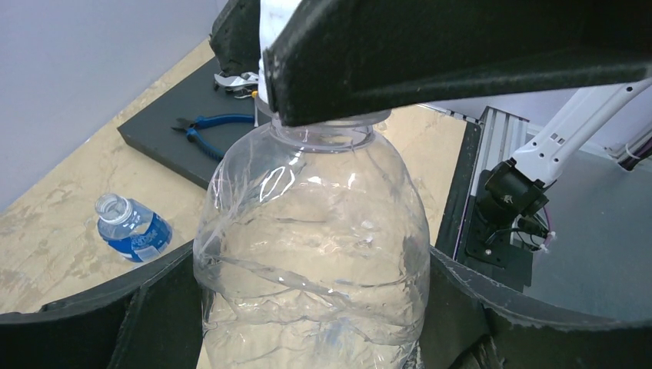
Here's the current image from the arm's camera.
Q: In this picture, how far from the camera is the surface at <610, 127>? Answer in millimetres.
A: 693
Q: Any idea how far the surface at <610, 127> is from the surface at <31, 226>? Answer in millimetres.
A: 1117
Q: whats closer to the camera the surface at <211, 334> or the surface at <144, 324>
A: surface at <144, 324>
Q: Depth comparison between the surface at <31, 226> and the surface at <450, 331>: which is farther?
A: surface at <31, 226>
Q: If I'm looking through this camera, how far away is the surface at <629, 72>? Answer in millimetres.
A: 67
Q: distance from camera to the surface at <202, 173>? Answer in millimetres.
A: 579
